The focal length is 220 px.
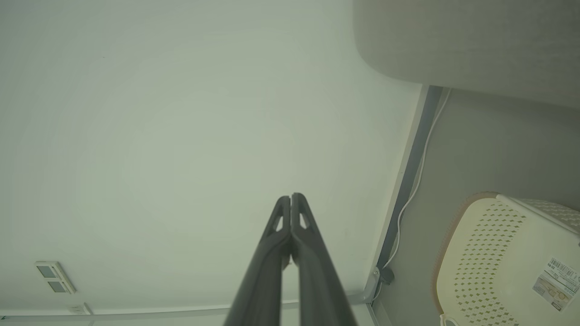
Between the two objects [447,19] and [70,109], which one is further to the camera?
[70,109]

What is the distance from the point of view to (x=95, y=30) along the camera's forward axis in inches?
18.96

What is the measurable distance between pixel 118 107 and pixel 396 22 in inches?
25.63

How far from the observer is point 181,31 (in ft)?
1.68

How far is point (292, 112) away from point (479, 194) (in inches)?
18.49

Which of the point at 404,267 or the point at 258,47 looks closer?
the point at 258,47

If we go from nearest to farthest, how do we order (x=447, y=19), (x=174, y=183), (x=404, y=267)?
1. (x=447, y=19)
2. (x=174, y=183)
3. (x=404, y=267)

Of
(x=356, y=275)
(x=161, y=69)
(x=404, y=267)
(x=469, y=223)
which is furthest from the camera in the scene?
(x=356, y=275)

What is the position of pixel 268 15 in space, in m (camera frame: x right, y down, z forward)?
(-0.049, -0.395, 0.522)

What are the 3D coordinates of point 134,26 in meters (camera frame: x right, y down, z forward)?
(-0.355, -0.352, 0.492)

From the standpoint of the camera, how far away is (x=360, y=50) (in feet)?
1.36

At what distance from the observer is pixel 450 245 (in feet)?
1.48

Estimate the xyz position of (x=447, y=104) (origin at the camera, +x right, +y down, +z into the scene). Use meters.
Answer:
(0.461, -0.222, 0.636)

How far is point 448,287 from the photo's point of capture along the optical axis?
1.573 feet

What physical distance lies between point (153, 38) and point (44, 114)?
35.8 centimetres

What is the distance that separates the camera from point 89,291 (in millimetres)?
853

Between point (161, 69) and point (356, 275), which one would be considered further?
point (356, 275)

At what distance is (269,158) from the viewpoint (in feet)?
2.29

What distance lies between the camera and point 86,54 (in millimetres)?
500

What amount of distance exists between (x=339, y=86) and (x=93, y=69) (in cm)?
62.5

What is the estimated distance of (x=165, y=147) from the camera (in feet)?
2.08

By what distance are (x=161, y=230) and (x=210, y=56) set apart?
58.4 centimetres

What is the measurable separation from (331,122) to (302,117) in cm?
9.2
